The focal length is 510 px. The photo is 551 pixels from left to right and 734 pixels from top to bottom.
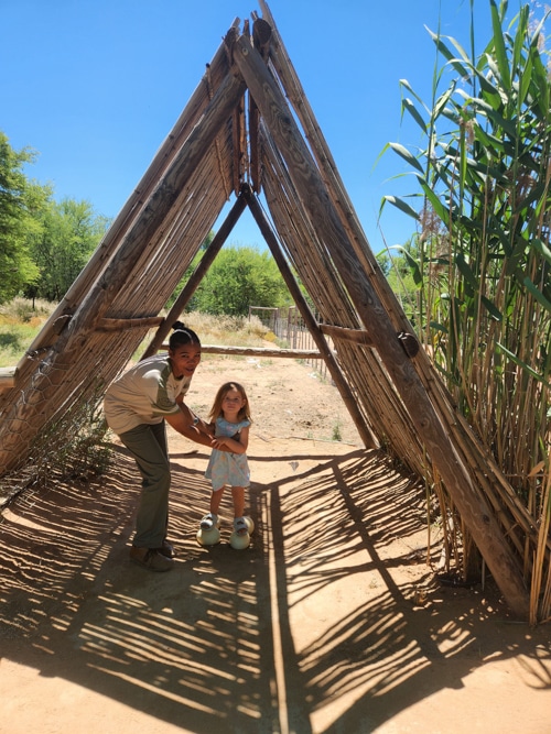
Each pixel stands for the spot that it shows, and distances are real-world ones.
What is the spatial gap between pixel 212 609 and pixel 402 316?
173 centimetres

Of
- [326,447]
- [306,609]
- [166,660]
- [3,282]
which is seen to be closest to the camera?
[166,660]

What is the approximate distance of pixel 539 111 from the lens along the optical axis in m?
2.11

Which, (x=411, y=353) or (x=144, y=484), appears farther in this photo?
(x=144, y=484)

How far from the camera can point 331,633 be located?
2355mm

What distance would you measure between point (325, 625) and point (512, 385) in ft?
4.73

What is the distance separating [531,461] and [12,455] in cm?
261

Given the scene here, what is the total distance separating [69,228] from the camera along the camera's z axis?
2638 cm

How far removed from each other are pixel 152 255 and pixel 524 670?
10.9ft

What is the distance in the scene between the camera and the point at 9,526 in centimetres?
328

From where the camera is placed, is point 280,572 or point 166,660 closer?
point 166,660

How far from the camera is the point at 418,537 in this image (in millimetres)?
3223

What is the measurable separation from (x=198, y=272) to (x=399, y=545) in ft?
13.0

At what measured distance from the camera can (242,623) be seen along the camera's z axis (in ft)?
8.11

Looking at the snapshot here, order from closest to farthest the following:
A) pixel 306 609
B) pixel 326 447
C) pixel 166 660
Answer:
pixel 166 660 → pixel 306 609 → pixel 326 447

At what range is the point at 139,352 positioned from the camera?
44.5 ft

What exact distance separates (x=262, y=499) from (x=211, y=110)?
3147mm

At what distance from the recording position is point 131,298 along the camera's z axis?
3.96m

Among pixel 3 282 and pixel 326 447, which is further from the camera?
pixel 3 282

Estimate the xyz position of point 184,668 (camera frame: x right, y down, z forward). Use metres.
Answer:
(-0.38, 1.25, 2.12)

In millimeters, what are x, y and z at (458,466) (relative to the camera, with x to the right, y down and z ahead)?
(820, 443, 2283)

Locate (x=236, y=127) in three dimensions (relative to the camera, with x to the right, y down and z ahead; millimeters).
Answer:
(-319, -1957, 4160)

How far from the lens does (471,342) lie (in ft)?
7.77
